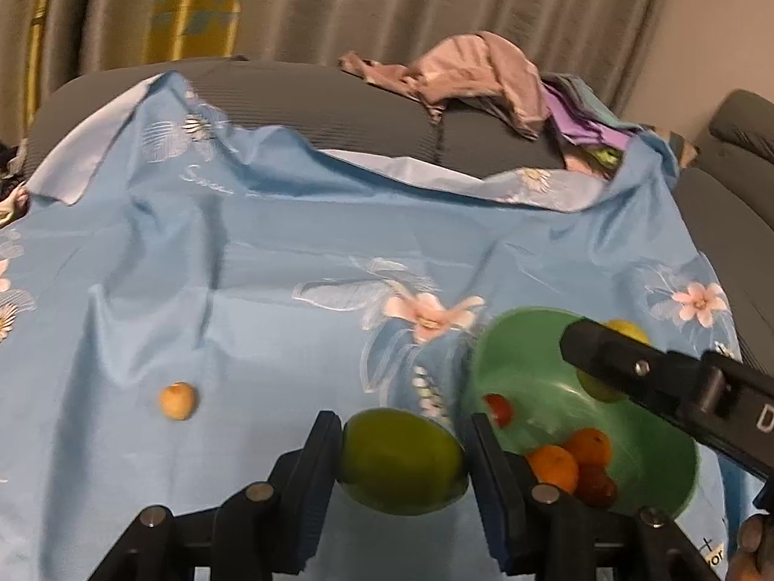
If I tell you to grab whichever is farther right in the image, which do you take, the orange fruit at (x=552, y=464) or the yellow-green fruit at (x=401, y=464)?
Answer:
the orange fruit
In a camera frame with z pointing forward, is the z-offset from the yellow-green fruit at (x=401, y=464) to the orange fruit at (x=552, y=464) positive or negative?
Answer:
positive
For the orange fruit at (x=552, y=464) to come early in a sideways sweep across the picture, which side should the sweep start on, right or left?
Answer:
right
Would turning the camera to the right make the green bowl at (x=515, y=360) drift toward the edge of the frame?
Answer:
no
